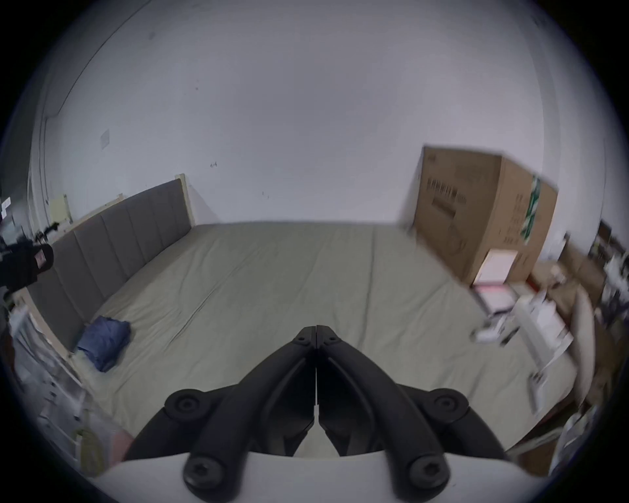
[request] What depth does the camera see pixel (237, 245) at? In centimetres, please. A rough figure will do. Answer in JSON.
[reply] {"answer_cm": 86}
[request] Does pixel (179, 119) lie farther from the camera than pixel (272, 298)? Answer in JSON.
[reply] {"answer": true}
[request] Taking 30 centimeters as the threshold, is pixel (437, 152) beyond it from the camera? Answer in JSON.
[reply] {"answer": true}
